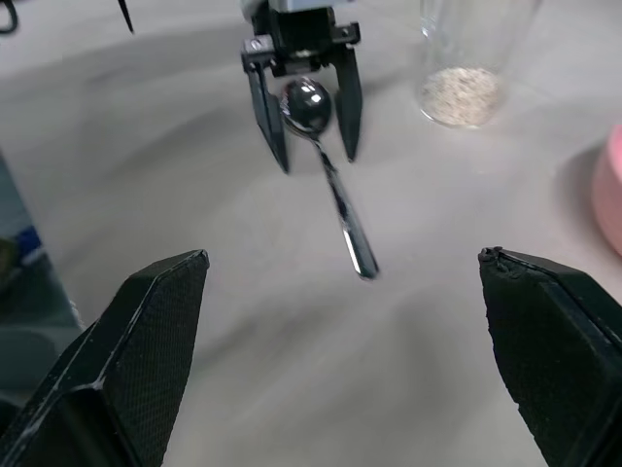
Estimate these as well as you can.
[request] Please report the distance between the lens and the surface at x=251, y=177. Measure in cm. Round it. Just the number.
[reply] 26
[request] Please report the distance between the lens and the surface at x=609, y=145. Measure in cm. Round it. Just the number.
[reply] 21
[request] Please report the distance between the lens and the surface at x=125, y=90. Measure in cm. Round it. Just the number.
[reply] 33
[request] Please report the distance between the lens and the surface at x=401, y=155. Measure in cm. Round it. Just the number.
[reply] 28
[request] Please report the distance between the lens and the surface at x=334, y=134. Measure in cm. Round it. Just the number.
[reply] 29
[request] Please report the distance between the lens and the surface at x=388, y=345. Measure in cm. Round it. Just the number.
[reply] 18
